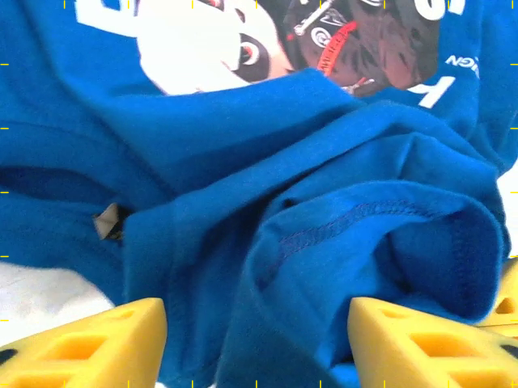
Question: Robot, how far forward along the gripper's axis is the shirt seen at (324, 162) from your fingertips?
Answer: Around 4.7 cm

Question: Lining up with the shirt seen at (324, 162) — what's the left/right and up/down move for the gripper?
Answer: 2.6 cm right / 3.0 cm up

